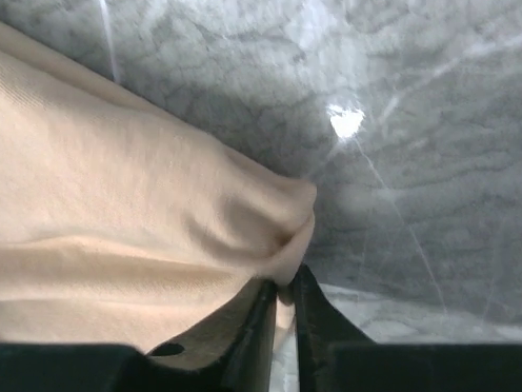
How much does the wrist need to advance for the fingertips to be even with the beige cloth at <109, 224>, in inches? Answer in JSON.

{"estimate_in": 0.6}

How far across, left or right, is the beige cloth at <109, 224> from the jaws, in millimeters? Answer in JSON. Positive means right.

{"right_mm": -66}

